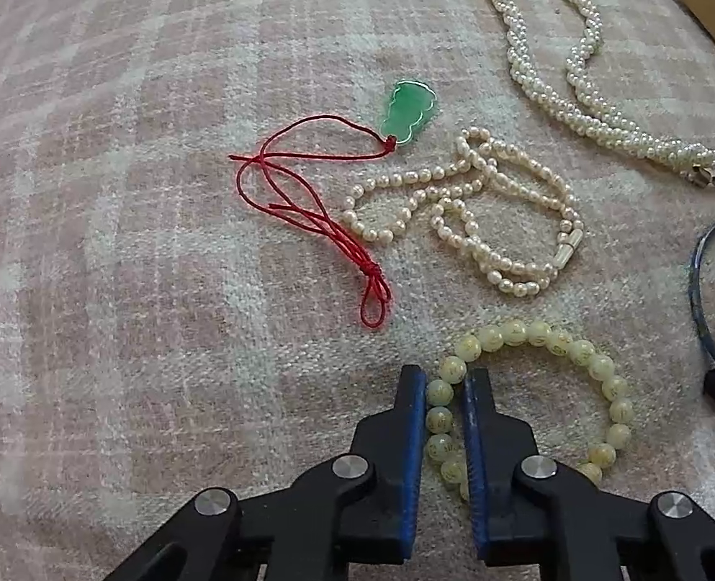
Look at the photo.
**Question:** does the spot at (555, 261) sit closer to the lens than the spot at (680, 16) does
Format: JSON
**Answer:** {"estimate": true}

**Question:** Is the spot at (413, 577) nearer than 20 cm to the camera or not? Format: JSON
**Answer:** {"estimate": true}

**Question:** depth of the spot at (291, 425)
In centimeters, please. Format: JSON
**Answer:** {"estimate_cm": 11.4}

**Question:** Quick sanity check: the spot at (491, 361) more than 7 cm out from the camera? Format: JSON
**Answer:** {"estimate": true}

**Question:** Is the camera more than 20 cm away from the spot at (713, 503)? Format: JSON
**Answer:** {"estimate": false}

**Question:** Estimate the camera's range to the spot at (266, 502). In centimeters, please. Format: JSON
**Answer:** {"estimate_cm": 7.5}

